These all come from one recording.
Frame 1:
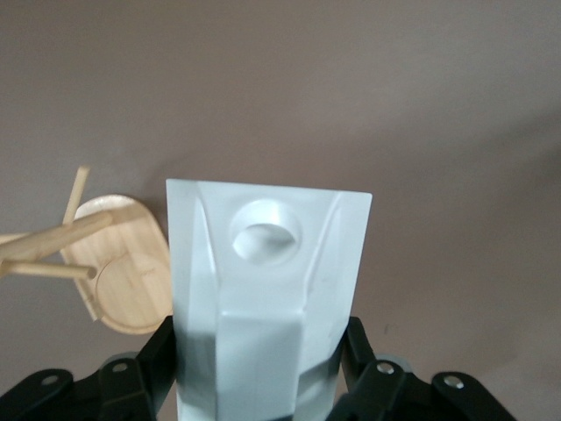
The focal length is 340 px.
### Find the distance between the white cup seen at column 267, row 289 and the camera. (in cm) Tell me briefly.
Around 10.9 centimeters.

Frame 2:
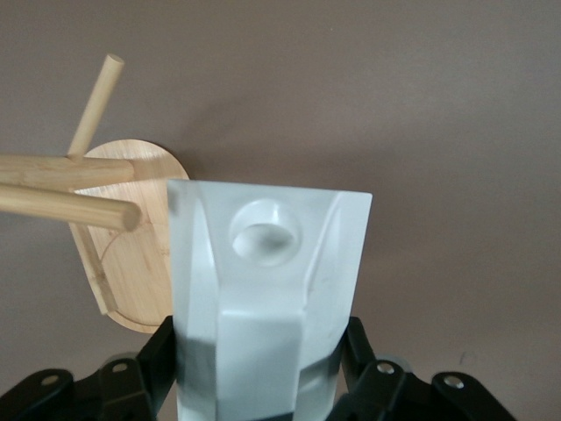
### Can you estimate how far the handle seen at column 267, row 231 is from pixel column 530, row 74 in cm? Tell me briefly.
Estimated: 47.8 centimeters.

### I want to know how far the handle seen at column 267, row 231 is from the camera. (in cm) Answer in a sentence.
The handle seen at column 267, row 231 sits about 11.7 centimeters away.

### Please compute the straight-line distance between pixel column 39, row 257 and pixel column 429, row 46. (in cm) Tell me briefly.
Best guess: 50.7 centimeters.

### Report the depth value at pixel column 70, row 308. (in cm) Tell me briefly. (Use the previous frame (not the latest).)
51.4 centimeters or so.

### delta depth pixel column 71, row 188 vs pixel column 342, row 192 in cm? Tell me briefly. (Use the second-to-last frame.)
by 36.9 centimeters

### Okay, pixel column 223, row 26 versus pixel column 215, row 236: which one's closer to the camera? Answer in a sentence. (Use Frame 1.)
The closer one is pixel column 215, row 236.

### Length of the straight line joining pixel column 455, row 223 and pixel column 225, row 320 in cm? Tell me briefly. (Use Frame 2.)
roughly 41.3 centimeters

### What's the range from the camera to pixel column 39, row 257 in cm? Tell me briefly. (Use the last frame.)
About 36.9 centimeters.

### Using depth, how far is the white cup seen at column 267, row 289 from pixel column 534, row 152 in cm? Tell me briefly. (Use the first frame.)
Best guess: 68.4 centimeters.

